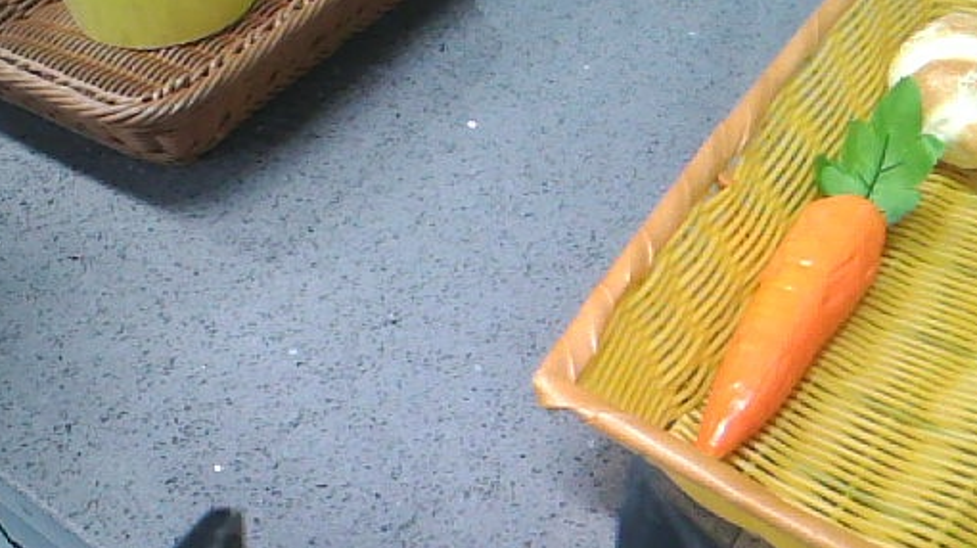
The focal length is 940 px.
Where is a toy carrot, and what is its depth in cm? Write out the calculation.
Position in the image: (817, 276)
Edges: (778, 248), (862, 296)
Size in pixels = √((862 - 778)² + (296 - 248)²) = 97 px
Real size ≈ 3.7 cm
Depth = focal length × real size / size in pixels = 940 × 3.7 / 97 = 35.9 cm
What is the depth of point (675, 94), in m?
0.522
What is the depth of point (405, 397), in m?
0.388
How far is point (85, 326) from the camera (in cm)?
42.1
